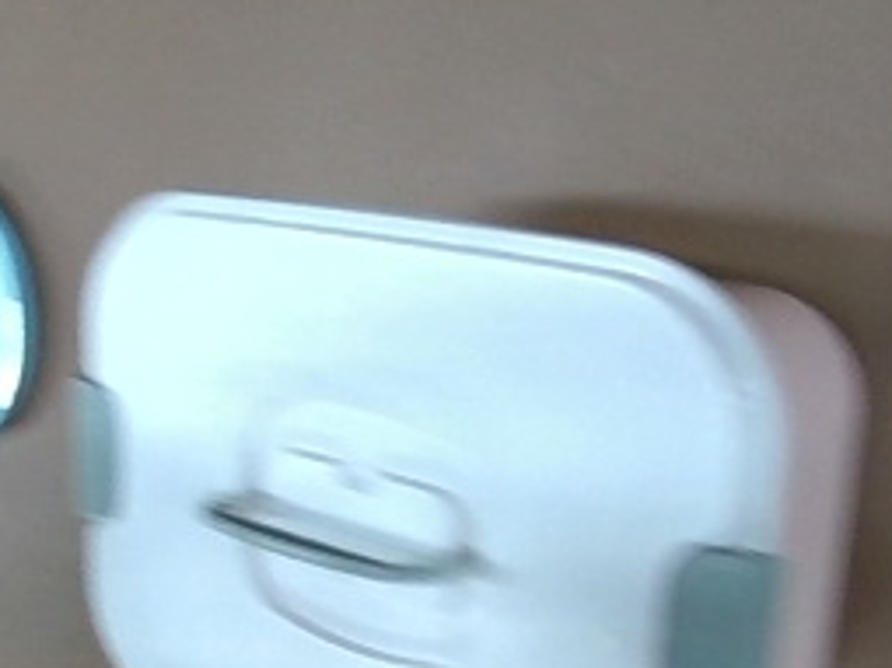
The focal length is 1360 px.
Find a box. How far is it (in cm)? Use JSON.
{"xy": [442, 638], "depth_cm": 50.0}
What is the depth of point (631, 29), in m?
0.581
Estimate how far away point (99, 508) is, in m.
0.606
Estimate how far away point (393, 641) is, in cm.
51.5
